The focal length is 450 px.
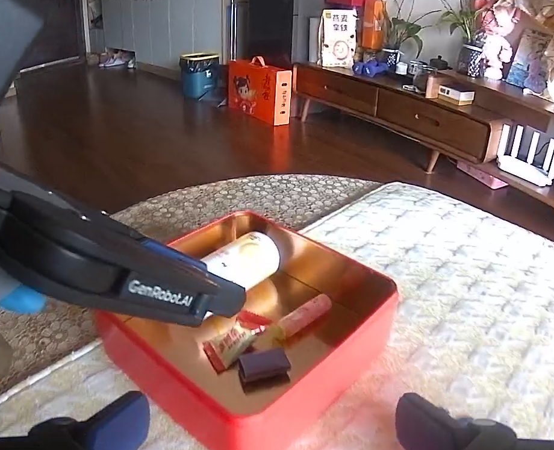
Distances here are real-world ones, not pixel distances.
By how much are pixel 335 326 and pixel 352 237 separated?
16.3 centimetres

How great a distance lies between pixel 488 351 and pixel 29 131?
2.960m

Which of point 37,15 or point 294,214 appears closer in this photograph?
point 37,15

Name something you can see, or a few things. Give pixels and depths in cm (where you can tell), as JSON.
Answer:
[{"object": "pink tube", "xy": [305, 314]}, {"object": "red snack packet", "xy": [232, 343], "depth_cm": 33.9}, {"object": "red tin box", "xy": [315, 413], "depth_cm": 29.4}, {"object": "dark purple packet", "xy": [262, 364], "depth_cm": 32.5}]

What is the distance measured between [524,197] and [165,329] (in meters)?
1.840

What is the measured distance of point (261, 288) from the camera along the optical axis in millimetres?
429

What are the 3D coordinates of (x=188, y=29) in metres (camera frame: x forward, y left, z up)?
(3.112, 0.647, 1.484)

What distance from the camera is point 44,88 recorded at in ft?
12.020

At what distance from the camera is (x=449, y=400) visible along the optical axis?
31.8 cm

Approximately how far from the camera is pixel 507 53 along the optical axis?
1.679 m

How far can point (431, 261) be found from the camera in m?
0.487

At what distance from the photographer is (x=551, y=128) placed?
5.079 ft

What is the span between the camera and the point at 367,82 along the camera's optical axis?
6.600 feet

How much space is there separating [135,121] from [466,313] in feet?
8.150

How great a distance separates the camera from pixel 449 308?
0.418 m

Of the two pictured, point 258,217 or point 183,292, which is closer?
point 183,292

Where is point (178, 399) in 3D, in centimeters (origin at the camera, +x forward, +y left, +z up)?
(27.3, 6.5, -11.3)

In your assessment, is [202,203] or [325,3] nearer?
[202,203]
